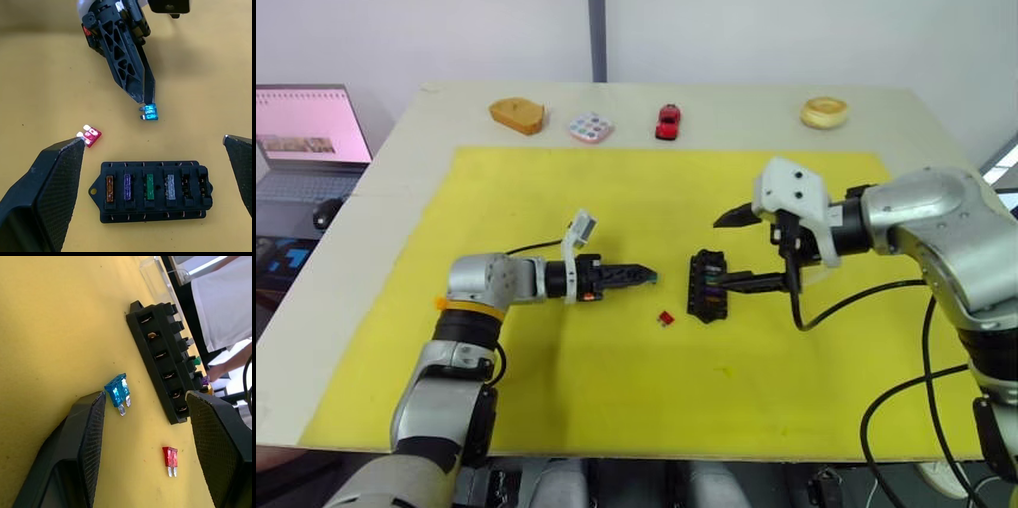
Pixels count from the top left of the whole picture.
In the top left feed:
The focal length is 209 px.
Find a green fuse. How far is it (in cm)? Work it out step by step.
Position in the image: (149, 187)
Edge pixels: (150, 173), (150, 199)
Apparent size = 199 − 173 = 26 px
True size ≈ 1.9 cm
Depth = focal length × true size / apparent size = 209 × 1.9 / 26 = 15.3 cm
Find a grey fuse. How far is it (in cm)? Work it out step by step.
Position in the image: (169, 186)
Edge pixels: (169, 175), (171, 199)
Apparent size = √((171 − 169)² + (199 − 175)²) = 24 px
True size ≈ 1.8 cm
Depth = focal length × true size / apparent size = 209 × 1.8 / 24 = 15.7 cm
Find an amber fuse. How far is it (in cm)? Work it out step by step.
Position in the image: (109, 188)
Edge pixels: (109, 175), (109, 202)
Apparent size = 202 − 175 = 27 px
True size ≈ 1.9 cm
Depth = focal length × true size / apparent size = 209 × 1.9 / 27 = 14.7 cm
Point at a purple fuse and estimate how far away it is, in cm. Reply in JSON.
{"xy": [127, 187], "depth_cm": 15.7}
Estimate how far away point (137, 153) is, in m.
0.205
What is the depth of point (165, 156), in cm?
20.8
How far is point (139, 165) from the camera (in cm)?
18.8
